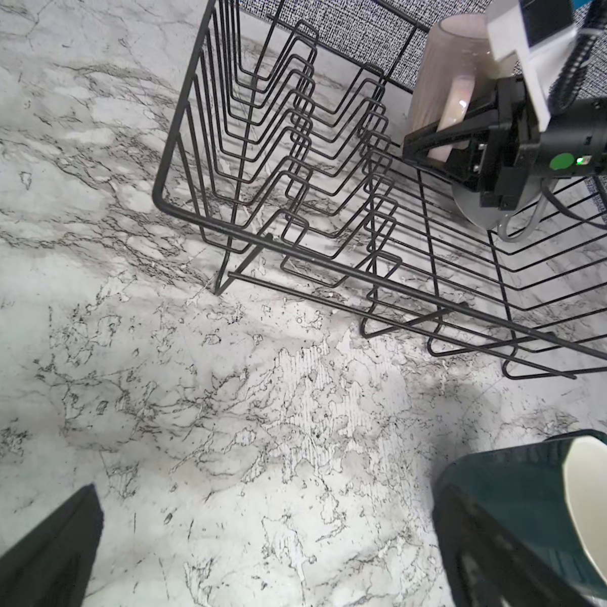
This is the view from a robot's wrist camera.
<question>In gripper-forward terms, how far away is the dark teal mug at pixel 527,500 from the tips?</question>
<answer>~7.9 cm.</answer>
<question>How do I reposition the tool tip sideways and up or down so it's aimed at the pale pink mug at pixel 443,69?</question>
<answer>Right: 17.5 cm; up: 13.7 cm.</answer>
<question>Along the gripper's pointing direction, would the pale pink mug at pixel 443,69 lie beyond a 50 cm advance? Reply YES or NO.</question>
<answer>NO.</answer>
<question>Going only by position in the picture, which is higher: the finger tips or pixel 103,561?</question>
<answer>The finger tips.</answer>
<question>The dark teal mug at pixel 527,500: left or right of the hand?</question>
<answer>Right.</answer>
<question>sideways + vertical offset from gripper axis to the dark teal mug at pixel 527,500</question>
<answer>Right: 16.9 cm; down: 10.9 cm.</answer>
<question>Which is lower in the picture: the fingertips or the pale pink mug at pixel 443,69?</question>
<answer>The fingertips.</answer>
